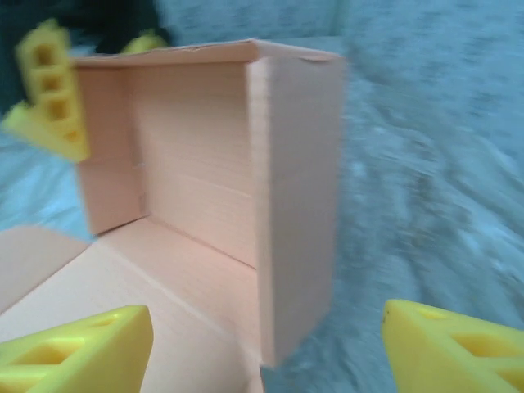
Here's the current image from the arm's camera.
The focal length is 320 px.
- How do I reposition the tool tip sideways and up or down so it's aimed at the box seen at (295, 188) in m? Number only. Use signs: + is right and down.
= [0.009, -0.033]
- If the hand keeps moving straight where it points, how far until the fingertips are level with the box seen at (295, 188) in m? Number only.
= 0.018
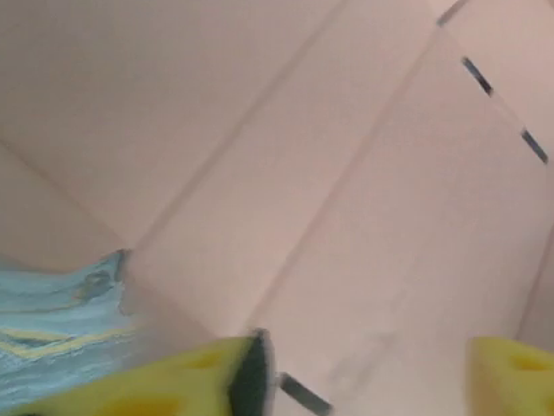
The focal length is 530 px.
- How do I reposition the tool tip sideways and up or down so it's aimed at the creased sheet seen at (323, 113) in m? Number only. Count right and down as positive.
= [-0.014, -0.010]
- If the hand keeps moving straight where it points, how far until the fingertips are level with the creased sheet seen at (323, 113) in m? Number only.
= 0.103
